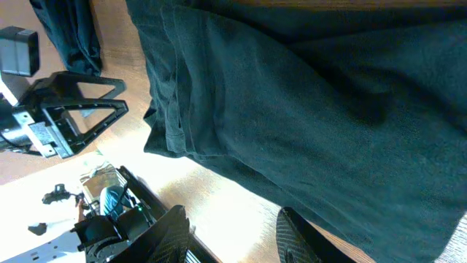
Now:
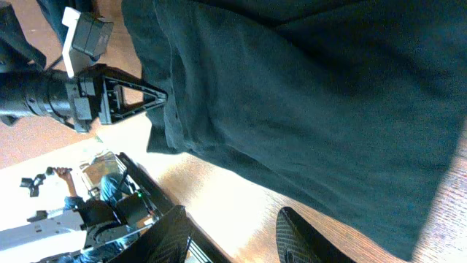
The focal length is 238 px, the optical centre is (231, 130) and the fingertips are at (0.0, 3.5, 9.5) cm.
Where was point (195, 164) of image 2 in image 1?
[196, 177]
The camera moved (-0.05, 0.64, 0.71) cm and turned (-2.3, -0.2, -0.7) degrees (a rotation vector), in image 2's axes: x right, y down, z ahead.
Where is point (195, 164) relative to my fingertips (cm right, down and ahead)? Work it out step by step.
Same point in image 1: (196, 177)
Lens distortion: small
Without the rotation = (196, 177) rotated by (2.3, 0.2, 0.7) degrees = (197, 167)
Parallax in y = 167 - 164 = 3 px, too small to triangulate
Estimated depth ~ 34.8 cm
Right of the camera ~ -5.2 cm
Down from the camera ~ 4.8 cm
From the fingertips = (right, down, depth) - fingertips = (-5.2, 4.8, 34.8) - (0.0, 3.5, 9.5) = (-5.2, 1.3, 25.3) cm
Between the fingers? no
